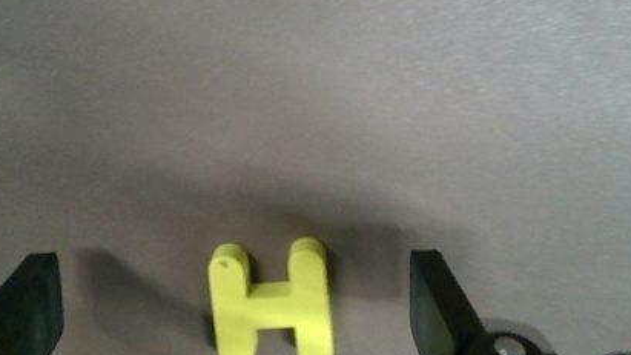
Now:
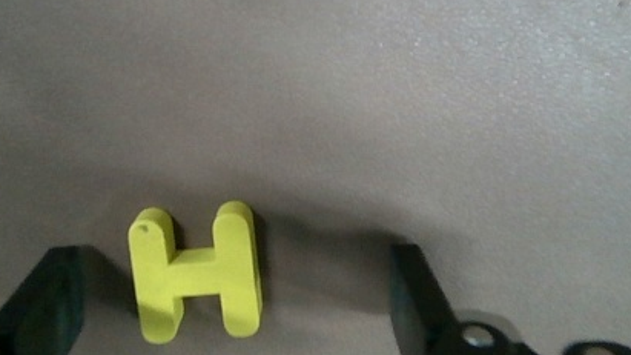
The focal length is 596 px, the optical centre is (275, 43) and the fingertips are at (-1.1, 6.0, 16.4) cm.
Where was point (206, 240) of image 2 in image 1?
[281, 274]
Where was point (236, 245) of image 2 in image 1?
[311, 280]
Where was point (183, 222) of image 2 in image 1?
[257, 256]
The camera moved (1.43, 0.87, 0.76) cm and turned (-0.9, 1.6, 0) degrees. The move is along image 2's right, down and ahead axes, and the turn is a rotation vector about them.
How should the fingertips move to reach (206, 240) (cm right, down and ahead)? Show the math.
Same point in image 1: (281, 274)
Lens distortion: small
Corrected for the turn = (281, 274) rotated by (0.9, -1.6, 0) degrees = (264, 263)
Disparity in x = 264 - 206 = 58 px
Pixels from centre = 264 - 275 = -11 px
Depth = (focal length * move right - pixels from centre * move ahead) / disparity = (596 * 1.43 - (-11) * 0.76) / 58 = (852.28 - (-8.36)) / 58 = 860.64 / 58 = 14.8 cm
Right of the camera = (x - centre x) * depth / focal length = (206 - 275) * 14.8 / 596 = -1.7 cm
Down from the camera = (y - centre y) * depth / focal length = (240 - 43) * 14.8 / 596 = 4.9 cm
From the fingertips = (right, down, depth) - fingertips = (-1.7, 4.9, 14.8) - (-1.1, 6.0, 16.4) = (-0.6, -1.1, -1.6) cm
Between the fingers? maybe
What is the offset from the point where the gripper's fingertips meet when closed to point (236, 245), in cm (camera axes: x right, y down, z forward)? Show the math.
Same point in image 1: (311, 280)
Lens distortion: small
Corrected for the turn = (311, 280) rotated by (0.9, -1.6, 0) degrees = (294, 269)
Disparity in x = 294 - 236 = 58 px
Pixels from centre = 294 - 275 = 19 px
Depth = (focal length * move right - pixels from centre * move ahead) / disparity = (596 * 1.43 - 19 * 0.76) / 58 = (852.28 - 14.44) / 58 = 837.84 / 58 = 14.4 cm
Right of the camera = (x - centre x) * depth / focal length = (236 - 275) * 14.4 / 596 = -0.9 cm
Down from the camera = (y - centre y) * depth / focal length = (245 - 43) * 14.4 / 596 = 4.9 cm
From the fingertips = (right, down, depth) - fingertips = (-0.9, 4.9, 14.4) - (-1.1, 6.0, 16.4) = (0.2, -1.1, -2.0) cm
Between the fingers? maybe
